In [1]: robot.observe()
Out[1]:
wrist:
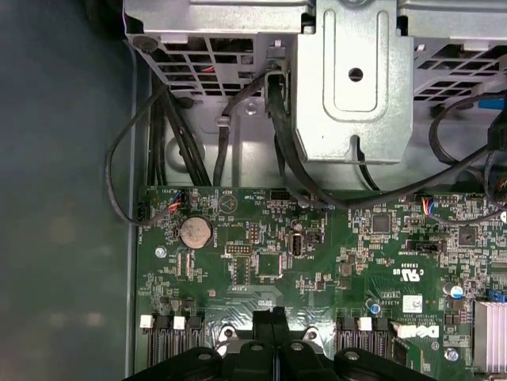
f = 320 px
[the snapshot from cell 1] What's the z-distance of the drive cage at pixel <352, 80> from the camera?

approx. 13.0cm

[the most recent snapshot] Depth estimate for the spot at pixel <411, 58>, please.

approx. 12.9cm

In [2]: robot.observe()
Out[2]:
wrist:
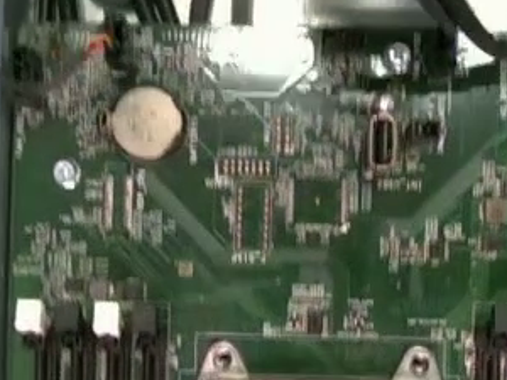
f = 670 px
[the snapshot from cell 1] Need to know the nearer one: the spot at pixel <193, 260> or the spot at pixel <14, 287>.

the spot at pixel <14, 287>

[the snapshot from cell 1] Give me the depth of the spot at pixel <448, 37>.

approx. 13.0cm

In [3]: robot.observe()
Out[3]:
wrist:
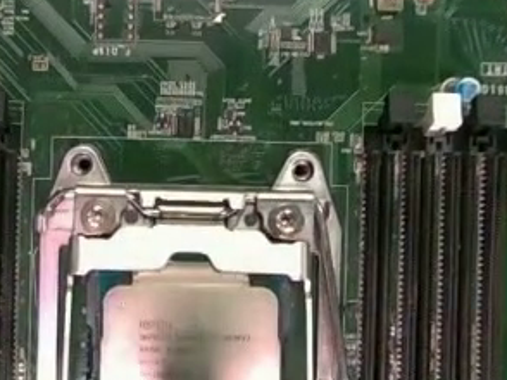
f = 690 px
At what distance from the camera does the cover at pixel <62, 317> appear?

approx. 16.9cm

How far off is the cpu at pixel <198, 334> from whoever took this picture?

approx. 16.8cm

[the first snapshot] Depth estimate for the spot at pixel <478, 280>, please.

approx. 20.7cm

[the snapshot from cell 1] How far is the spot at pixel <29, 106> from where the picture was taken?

approx. 11.1cm

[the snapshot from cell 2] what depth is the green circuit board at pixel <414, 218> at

approx. 19.1cm

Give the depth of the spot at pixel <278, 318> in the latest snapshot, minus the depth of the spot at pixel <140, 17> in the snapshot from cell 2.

-4.0cm

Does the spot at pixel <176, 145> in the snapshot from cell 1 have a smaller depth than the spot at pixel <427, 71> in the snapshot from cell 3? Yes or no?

no

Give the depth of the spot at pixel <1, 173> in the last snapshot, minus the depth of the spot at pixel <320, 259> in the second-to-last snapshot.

-2.6cm

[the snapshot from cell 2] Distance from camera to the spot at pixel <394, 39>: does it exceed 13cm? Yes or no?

yes

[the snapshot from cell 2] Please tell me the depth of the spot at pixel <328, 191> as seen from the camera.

approx. 19.3cm

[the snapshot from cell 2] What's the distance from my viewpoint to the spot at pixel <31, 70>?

approx. 19.0cm

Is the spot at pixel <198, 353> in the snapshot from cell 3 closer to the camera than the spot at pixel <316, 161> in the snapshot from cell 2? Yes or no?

yes

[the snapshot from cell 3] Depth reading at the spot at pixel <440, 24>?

approx. 18.1cm

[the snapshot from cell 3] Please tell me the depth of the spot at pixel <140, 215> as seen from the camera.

approx. 16.7cm

